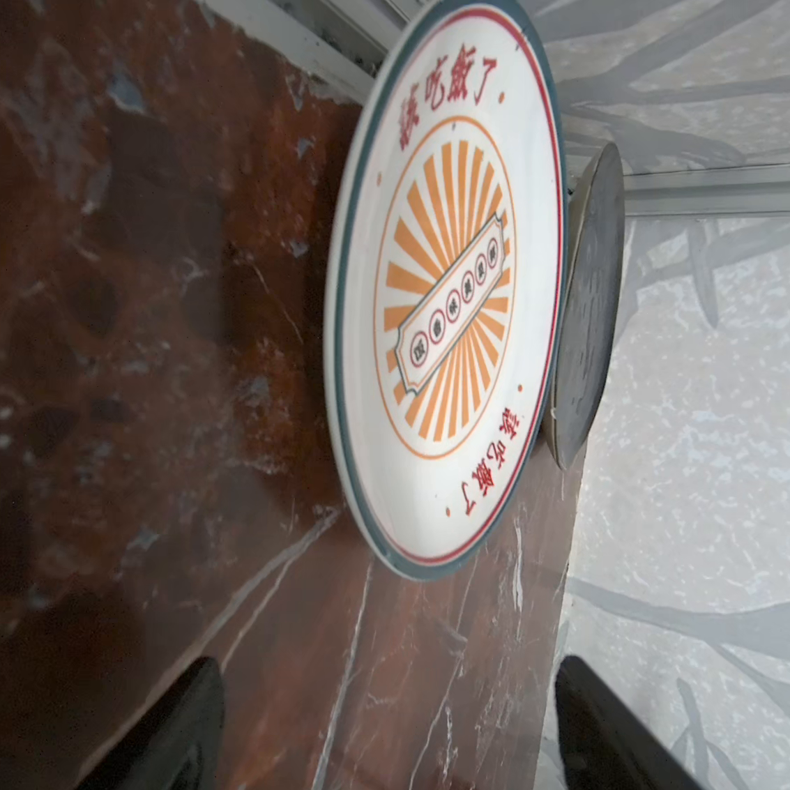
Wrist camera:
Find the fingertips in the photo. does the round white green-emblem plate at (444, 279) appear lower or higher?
In the photo, the round white green-emblem plate at (444, 279) appears higher than the fingertips.
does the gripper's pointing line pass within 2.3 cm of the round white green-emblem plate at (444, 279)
No.
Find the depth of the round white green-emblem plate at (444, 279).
16.1 cm or so.
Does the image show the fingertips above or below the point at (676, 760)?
In the image, the fingertips are above the point at (676, 760).
